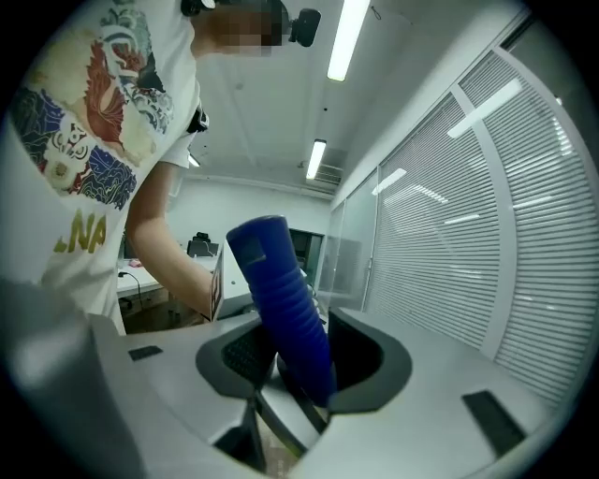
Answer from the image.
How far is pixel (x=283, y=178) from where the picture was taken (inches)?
173.6 in
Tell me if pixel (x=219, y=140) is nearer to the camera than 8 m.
yes
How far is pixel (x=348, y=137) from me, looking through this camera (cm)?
289.8 cm
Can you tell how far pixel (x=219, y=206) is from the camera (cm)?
419.7 cm
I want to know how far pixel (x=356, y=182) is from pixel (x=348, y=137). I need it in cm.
133.3 cm
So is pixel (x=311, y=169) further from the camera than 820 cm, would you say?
no
